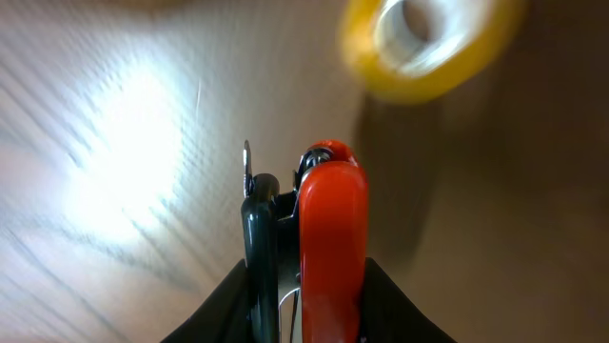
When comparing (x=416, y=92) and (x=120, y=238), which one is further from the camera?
(x=120, y=238)

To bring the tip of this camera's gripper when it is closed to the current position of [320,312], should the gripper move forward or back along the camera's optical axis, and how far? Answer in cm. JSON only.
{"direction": "back", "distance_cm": 2.1}

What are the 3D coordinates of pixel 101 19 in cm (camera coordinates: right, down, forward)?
(-8.2, -6.1, 12.5)

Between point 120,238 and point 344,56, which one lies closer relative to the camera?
point 344,56

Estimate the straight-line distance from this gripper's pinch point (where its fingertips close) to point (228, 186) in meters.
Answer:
0.071

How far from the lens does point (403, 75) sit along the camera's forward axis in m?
0.125

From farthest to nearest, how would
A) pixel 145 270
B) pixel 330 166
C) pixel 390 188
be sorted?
pixel 145 270
pixel 390 188
pixel 330 166

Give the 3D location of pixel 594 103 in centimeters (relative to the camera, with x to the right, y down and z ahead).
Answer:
(12.7, -2.9, 13.3)

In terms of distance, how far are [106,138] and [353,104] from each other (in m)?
0.115

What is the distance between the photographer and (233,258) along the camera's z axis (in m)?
0.166

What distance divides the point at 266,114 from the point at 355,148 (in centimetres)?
4.3

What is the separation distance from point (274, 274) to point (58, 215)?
146 millimetres

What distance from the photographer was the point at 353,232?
0.224ft

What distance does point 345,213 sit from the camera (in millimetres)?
67

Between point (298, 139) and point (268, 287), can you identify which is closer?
point (268, 287)

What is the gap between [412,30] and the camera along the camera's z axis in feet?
0.408

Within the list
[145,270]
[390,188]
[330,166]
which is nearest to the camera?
[330,166]

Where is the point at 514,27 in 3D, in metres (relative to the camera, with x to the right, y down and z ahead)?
(0.086, -0.057, 0.123)

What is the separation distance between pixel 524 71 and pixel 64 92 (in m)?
0.200

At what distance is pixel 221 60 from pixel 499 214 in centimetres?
15.1

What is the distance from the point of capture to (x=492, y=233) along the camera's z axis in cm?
15.7

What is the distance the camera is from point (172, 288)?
0.174 metres

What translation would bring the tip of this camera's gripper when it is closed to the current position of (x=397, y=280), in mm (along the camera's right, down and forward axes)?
(53, 26, 74)

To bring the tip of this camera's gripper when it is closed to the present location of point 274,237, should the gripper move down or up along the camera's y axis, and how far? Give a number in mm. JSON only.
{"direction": "up", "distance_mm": 19}

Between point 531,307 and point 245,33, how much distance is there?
0.210 meters

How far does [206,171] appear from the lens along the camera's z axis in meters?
0.148

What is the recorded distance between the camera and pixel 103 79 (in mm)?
134
